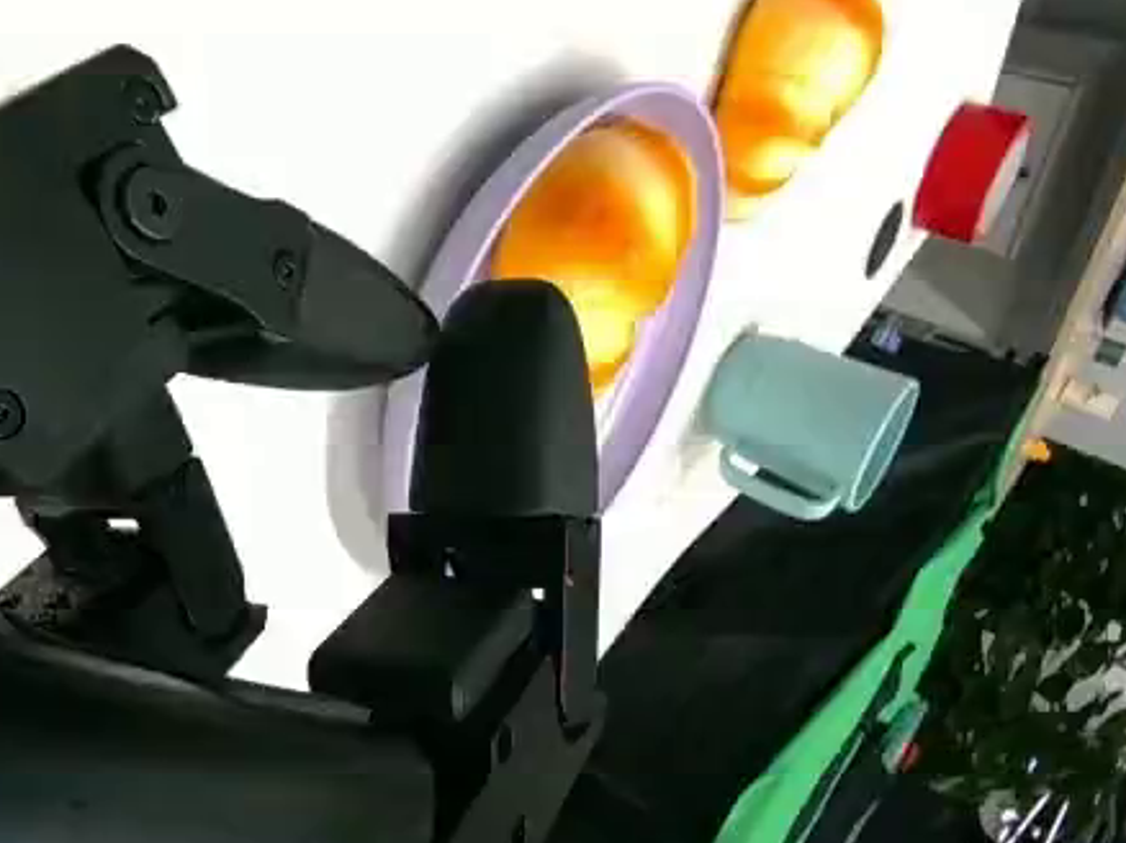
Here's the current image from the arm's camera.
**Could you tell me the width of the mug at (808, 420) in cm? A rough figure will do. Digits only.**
11

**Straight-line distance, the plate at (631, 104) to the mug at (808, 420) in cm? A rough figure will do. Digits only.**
26

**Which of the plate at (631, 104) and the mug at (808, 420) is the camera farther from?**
mug

